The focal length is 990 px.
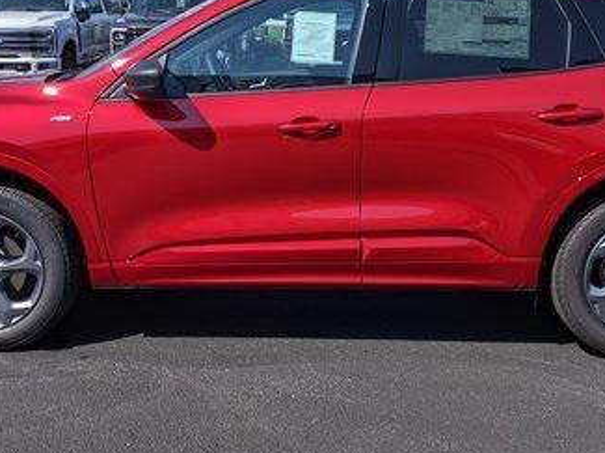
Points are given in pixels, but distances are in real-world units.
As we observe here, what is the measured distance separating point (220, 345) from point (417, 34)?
1.77 metres

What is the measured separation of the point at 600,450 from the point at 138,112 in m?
2.39

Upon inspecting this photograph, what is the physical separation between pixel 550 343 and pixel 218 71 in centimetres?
211

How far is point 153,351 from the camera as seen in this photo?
4829 millimetres

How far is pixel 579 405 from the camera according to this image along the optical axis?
4.23 meters

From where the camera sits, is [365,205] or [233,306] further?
[233,306]

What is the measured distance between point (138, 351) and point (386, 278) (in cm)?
124

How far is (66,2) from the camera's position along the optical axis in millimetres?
16964

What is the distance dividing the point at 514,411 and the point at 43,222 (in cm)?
225

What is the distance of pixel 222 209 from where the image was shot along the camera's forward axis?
4.52 metres

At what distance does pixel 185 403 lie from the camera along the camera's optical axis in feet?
13.9

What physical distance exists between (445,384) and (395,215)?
0.78 meters

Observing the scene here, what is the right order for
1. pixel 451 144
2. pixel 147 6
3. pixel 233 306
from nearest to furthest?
pixel 451 144
pixel 233 306
pixel 147 6

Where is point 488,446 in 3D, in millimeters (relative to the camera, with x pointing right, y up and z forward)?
(712, -836, 3859)

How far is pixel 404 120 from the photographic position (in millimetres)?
4392

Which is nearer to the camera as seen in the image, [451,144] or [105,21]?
[451,144]

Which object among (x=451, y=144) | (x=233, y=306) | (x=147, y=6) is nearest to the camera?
(x=451, y=144)

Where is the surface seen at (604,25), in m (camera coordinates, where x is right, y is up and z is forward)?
(1.40, 0.93, 4.53)

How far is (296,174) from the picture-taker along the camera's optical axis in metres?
4.45

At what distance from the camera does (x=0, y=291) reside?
4.71 m

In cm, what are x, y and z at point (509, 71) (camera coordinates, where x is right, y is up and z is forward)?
(95, 71, 449)

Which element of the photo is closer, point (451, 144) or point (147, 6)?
point (451, 144)

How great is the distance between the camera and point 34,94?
4.60 meters
